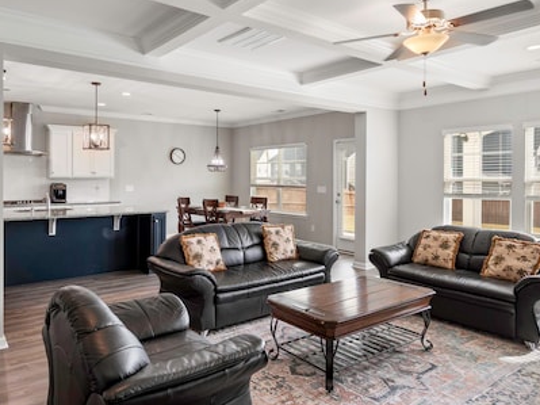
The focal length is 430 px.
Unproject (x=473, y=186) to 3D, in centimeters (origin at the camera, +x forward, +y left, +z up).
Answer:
(660, -296, 24)

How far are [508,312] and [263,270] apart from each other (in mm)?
2250

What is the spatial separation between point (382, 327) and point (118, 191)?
6.71 meters

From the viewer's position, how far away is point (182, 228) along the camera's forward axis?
853 cm

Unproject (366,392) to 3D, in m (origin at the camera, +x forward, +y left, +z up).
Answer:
(2.97, -0.64, -1.28)

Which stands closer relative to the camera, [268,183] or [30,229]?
[30,229]

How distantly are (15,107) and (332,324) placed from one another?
23.1ft

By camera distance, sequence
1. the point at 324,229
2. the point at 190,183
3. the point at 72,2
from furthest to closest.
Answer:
the point at 190,183
the point at 324,229
the point at 72,2

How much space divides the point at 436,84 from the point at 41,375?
20.3 ft

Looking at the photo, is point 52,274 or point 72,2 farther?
point 52,274

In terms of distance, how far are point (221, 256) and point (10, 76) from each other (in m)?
4.07

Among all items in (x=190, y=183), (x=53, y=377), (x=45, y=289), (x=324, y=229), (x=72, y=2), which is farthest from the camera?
(x=190, y=183)

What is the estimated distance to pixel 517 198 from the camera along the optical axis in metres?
6.09

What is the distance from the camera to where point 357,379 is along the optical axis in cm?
314

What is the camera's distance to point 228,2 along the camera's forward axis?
3.11m

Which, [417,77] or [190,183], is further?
[190,183]

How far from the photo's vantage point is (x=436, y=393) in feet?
9.79

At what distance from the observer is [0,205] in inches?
134

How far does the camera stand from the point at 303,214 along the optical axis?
913 centimetres

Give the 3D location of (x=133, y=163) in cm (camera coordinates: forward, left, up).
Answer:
(934, 303, 86)

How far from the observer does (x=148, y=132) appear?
9.55 m

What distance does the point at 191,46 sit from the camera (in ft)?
14.9

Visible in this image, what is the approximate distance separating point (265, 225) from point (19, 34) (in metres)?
3.20
